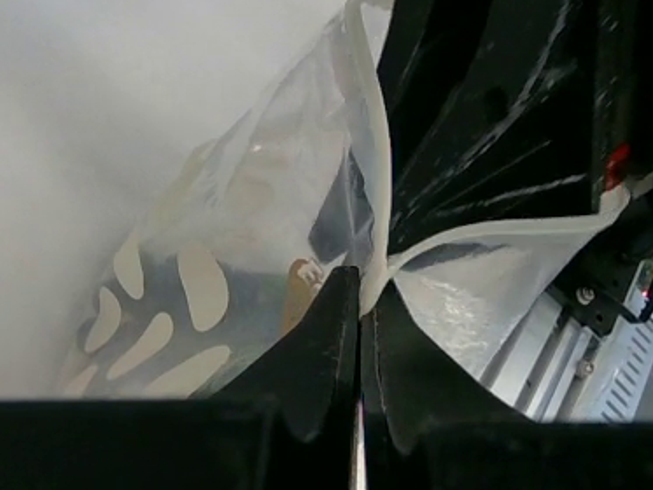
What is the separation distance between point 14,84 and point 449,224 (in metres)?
0.29

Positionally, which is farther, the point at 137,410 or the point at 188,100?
the point at 188,100

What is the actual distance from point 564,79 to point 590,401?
0.38m

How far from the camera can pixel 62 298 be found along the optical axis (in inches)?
13.93

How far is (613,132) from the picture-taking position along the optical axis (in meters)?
0.17

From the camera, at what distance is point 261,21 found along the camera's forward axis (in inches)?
18.84

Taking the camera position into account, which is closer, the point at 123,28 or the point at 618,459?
the point at 618,459

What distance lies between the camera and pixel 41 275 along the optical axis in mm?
353

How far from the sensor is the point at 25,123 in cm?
37.7

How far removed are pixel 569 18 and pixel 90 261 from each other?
29.5 cm

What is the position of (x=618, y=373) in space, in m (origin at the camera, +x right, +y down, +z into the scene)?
(0.218, 0.096, 0.507)

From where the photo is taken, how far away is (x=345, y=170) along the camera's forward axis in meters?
0.15

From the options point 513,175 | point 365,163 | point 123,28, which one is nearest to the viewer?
point 365,163

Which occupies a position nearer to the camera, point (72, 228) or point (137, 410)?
point (137, 410)

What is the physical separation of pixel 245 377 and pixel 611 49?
10.8 centimetres

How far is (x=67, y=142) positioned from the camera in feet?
1.26

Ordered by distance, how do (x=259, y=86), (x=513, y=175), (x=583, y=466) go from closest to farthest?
(x=583, y=466)
(x=513, y=175)
(x=259, y=86)

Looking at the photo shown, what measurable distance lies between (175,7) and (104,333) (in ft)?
0.76

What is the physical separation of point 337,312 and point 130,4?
381 mm

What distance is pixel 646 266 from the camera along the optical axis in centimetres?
55.0

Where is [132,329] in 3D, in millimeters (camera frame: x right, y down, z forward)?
(-86, 37, 309)

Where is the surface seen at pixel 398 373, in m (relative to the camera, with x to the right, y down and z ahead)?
(0.009, 0.017, 0.091)

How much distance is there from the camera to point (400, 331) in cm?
10.7
